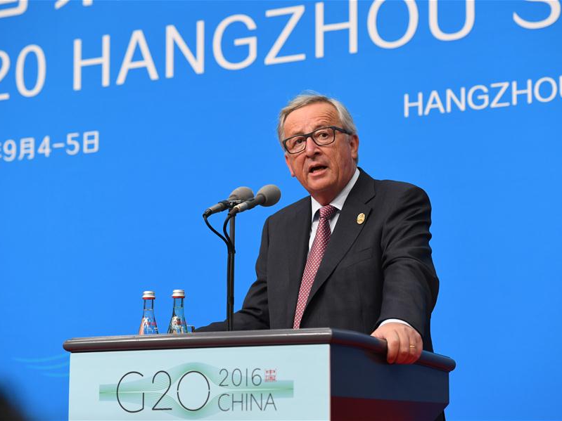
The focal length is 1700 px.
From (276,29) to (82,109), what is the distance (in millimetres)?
1288

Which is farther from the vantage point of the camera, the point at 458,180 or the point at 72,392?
the point at 458,180

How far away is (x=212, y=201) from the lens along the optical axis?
772 cm

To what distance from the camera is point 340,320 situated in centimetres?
481

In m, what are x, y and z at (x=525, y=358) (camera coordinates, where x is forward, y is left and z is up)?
(6.28, -0.90, -0.55)

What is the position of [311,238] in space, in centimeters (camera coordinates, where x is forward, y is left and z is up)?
(533, -10, -9)

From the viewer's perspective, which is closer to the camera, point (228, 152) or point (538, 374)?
point (538, 374)

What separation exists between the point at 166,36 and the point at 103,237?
1.01 metres

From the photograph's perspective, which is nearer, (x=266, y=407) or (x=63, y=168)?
(x=266, y=407)

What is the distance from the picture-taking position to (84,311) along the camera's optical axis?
808 cm

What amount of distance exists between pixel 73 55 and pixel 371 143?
2093 mm

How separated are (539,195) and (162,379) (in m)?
3.13

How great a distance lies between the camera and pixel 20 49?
8.84 m

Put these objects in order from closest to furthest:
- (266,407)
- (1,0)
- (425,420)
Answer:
(266,407) → (425,420) → (1,0)

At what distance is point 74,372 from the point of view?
3.81 metres

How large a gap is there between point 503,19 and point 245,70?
1505mm

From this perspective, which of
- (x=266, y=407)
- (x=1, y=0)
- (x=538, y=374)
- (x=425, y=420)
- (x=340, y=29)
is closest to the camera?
(x=266, y=407)

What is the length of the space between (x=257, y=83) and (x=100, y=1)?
1.26m

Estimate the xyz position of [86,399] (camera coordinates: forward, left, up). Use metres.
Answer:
(3.73, 0.43, -0.42)

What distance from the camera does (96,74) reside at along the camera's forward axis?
27.9ft

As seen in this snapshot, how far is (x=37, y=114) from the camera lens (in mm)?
8660

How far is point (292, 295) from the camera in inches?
198

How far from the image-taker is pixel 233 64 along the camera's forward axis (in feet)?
25.9
